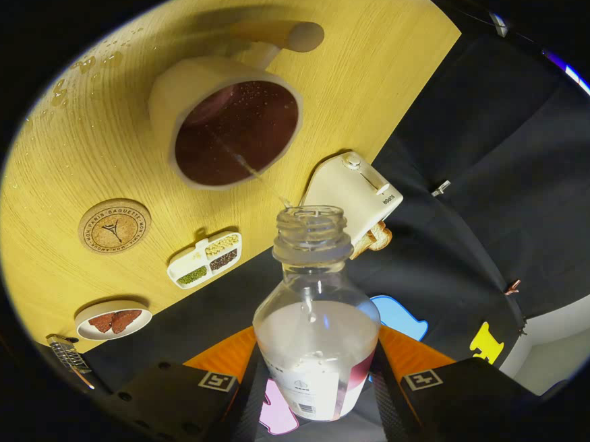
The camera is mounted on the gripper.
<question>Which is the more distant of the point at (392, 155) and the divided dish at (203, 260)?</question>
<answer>point at (392, 155)</answer>
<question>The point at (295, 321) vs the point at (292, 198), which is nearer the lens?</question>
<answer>point at (295, 321)</answer>
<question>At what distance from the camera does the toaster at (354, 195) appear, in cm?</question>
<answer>37.3</answer>
